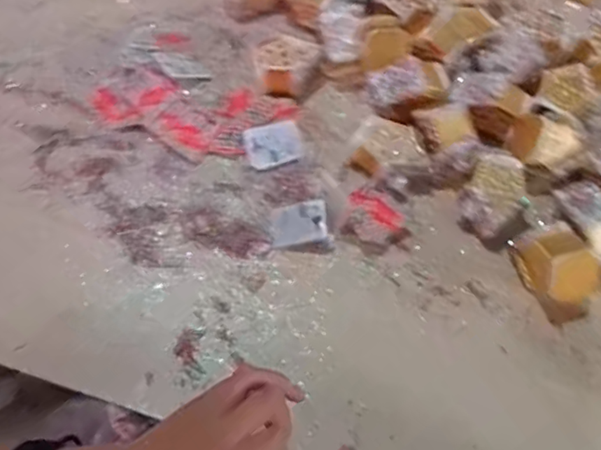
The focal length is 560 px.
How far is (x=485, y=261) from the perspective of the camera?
58.7 cm

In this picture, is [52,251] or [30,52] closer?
[52,251]

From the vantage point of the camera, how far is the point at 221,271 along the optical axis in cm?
57.6

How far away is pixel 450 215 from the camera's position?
23.97 inches

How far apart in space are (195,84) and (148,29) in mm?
126

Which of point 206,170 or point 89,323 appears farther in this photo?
point 206,170

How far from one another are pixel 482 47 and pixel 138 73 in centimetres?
39.6

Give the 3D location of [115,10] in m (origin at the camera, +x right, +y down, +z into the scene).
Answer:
(-0.241, -0.281, 0.731)

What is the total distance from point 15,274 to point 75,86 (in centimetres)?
23.9

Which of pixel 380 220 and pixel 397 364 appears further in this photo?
pixel 380 220

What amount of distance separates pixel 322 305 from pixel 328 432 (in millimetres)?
121

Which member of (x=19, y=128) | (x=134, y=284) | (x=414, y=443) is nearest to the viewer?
(x=414, y=443)

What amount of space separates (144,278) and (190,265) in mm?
49

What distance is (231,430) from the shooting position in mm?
348

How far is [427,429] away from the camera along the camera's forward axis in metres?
0.513

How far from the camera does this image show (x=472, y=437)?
1.669 ft

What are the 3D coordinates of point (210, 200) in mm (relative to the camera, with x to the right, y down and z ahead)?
(-97, -26, 607)

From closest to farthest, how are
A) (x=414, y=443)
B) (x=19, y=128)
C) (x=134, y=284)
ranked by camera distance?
(x=414, y=443) < (x=134, y=284) < (x=19, y=128)

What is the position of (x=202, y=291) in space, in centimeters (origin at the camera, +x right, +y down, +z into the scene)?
(-9.9, 6.7, 56.7)

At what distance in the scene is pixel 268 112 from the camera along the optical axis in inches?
25.58

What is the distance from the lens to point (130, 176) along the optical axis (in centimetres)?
62.1

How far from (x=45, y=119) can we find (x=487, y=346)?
552 mm

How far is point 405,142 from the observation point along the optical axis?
590 mm
